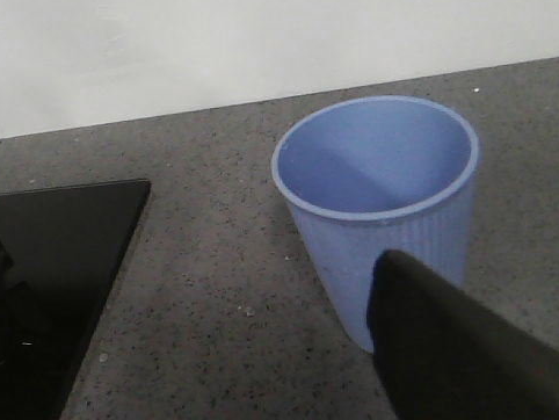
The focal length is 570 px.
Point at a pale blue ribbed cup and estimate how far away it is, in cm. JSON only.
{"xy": [372, 173], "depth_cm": 28.5}
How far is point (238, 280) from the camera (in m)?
0.346
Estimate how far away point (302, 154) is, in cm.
26.9
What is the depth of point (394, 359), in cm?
9.7
